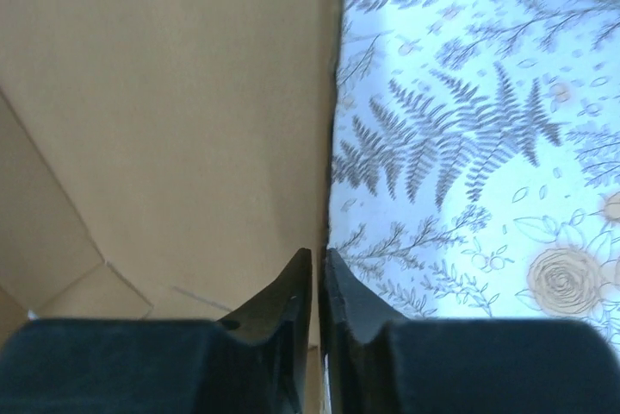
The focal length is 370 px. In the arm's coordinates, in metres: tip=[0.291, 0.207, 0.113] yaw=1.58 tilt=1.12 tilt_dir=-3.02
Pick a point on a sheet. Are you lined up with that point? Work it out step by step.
Sheet: at (506, 193)
Spot straight below the gripper: (356, 274)
Gap right in the picture ≈ 0.098 m
Gap up in the picture ≈ 0.048 m
Picture right, in the arm's axes = (cos(yaw), sin(yaw)) = (cos(1.58), sin(1.58)) = (-0.009, 1.000)
Picture up, in the arm's axes = (-sin(yaw), cos(yaw)) = (-1.000, -0.009)
Move = gap right × picture right + gap up × picture up = 0.098 × (-0.009, 1.000) + 0.048 × (-1.000, -0.009) = (-0.049, 0.098) m
Target = tip + move = (0.291, 0.207) + (-0.049, 0.098) = (0.242, 0.305) m
Distance to move = √((-0.049)² + 0.098²) = 0.110 m
Lined up (within 0.02 m)? 0.110 ≥ 0.02, so no
